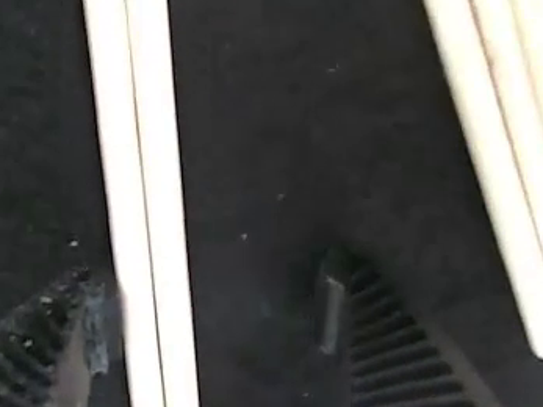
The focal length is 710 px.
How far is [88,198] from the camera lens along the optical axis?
11.0 centimetres

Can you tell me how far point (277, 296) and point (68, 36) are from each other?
2.17 inches

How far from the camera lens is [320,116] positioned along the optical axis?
11.3 centimetres

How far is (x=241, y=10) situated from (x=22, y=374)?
0.061 metres

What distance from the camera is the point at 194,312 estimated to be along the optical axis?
0.394 feet

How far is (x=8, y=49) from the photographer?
10.0cm

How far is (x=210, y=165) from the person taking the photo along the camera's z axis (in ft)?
0.367

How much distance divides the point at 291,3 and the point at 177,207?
3.6 cm

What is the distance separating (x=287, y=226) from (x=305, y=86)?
0.023m

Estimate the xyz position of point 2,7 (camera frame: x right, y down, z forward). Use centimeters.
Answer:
(-3.8, -2.8, 9.7)

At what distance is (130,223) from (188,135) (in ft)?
0.057

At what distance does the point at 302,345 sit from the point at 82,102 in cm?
5.7

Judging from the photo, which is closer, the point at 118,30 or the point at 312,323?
the point at 118,30

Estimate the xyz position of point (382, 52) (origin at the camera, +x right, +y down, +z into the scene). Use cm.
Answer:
(1.7, -2.3, 11.2)

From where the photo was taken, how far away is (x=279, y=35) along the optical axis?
10.7 centimetres

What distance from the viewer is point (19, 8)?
0.098m

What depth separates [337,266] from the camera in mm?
117

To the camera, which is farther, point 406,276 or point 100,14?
point 406,276

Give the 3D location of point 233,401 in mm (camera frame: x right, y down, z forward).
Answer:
(-7, 35, 128)

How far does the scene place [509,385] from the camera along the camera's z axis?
0.454 ft

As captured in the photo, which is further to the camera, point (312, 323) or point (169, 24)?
point (312, 323)
